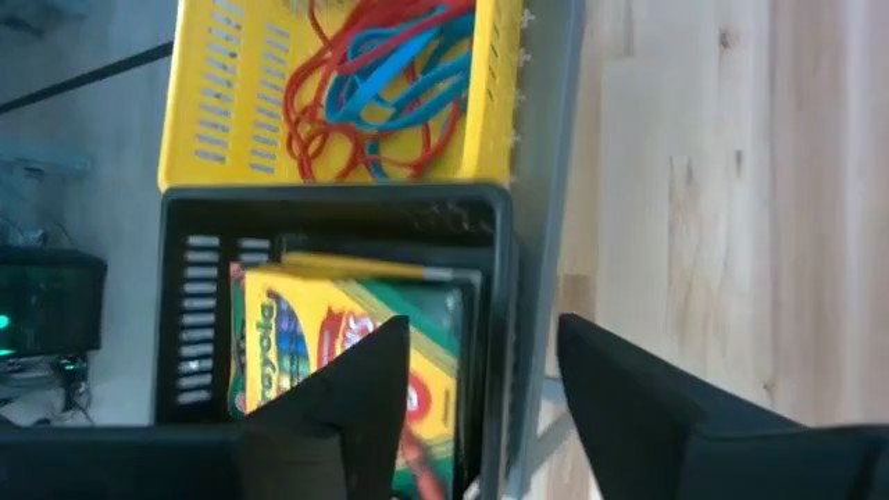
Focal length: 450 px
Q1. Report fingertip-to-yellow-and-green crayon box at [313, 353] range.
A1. Straight-line range from the fingertips to the yellow-and-green crayon box at [313, 353]: 86 mm.

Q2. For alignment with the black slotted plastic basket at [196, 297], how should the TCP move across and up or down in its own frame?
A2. The sideways and vertical offset from the gripper's axis to the black slotted plastic basket at [196, 297] is 122 mm left and 31 mm down.

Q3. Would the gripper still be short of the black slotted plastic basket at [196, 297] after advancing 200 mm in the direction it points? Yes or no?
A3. no

